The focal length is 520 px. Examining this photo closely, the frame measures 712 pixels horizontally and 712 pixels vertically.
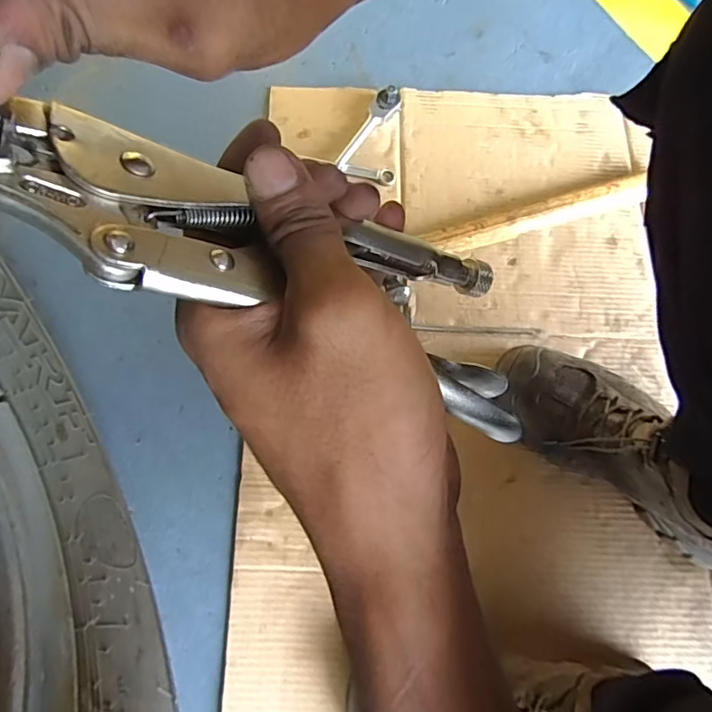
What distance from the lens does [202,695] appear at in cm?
51.0

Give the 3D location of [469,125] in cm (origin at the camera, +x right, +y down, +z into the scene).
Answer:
(15.2, -31.1, 67.9)

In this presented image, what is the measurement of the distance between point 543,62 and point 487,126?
0.15m

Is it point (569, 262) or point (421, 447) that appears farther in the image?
point (569, 262)

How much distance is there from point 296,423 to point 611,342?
55.8 cm

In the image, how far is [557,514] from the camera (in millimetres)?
571

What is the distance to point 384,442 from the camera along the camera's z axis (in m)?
0.14

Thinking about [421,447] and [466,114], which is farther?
[466,114]

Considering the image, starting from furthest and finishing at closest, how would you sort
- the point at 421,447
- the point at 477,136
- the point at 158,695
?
the point at 477,136, the point at 158,695, the point at 421,447

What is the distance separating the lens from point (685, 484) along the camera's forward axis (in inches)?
18.99

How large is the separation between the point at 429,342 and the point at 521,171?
0.27m

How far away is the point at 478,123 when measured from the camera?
680 millimetres

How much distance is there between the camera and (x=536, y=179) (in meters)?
0.67

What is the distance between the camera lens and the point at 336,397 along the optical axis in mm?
142

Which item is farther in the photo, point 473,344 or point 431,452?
point 473,344

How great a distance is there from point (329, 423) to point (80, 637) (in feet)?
0.97

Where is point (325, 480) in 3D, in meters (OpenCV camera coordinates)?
(-0.009, 0.033, 0.146)

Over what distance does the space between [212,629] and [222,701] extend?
0.189 feet

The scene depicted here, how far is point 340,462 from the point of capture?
144 mm

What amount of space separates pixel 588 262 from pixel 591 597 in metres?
0.37

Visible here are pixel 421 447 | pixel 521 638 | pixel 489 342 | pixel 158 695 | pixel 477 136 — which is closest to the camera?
pixel 421 447

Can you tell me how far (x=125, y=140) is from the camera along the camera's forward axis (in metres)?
0.16

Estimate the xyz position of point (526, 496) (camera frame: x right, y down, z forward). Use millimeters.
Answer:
(175, 141, 571)
